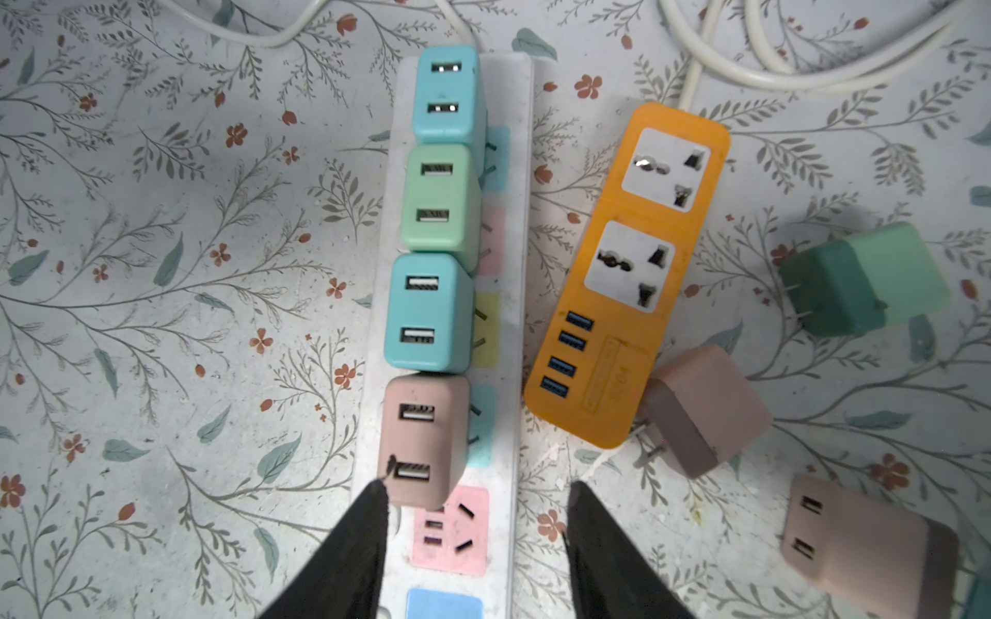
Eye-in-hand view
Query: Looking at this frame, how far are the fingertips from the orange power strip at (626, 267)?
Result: About 12.6 centimetres
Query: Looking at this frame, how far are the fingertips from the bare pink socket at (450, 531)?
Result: About 7.7 centimetres
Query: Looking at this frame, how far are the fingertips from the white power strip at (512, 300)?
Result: About 9.4 centimetres
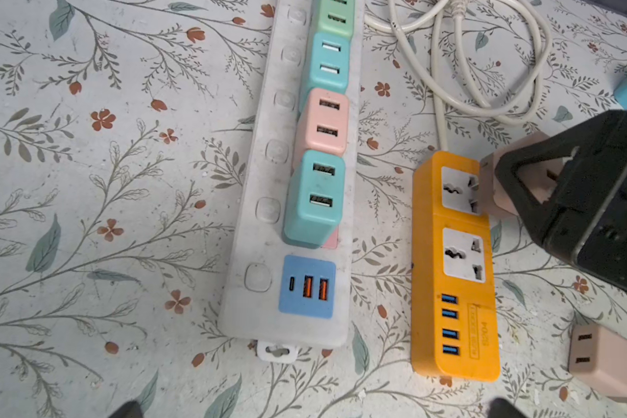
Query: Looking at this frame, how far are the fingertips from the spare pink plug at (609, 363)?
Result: About 27.8 centimetres
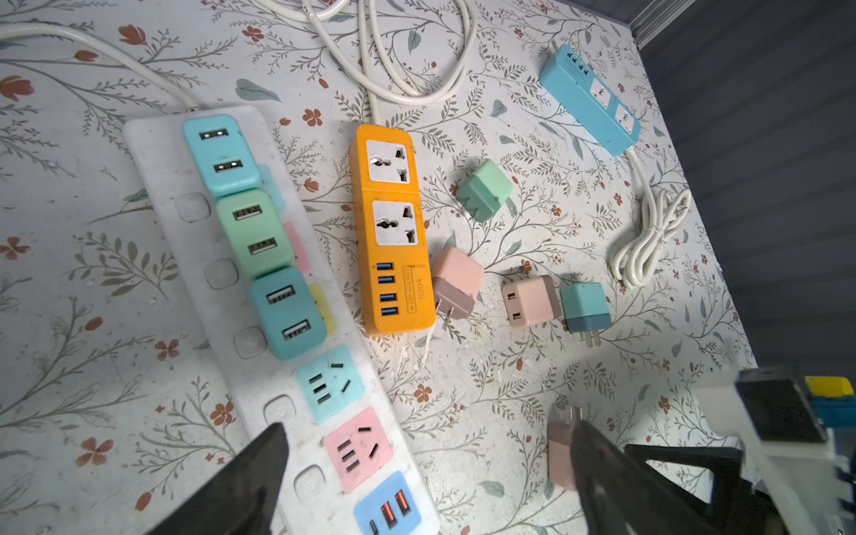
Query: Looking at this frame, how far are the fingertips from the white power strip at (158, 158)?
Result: About 21.3 centimetres
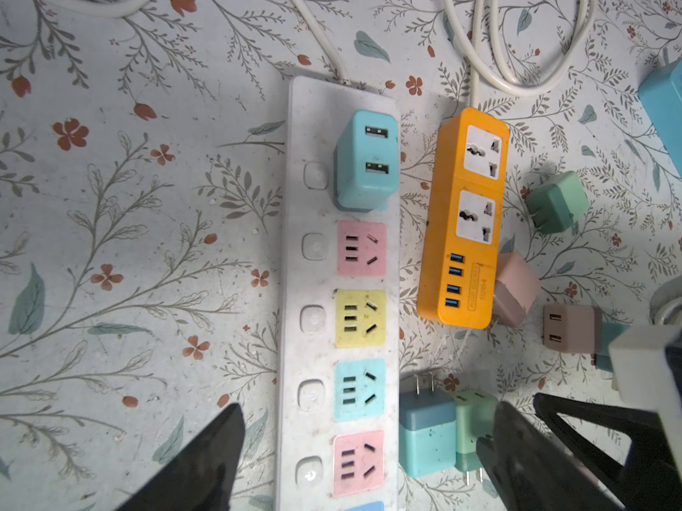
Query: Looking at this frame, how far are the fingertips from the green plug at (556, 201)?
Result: About 25.4 centimetres
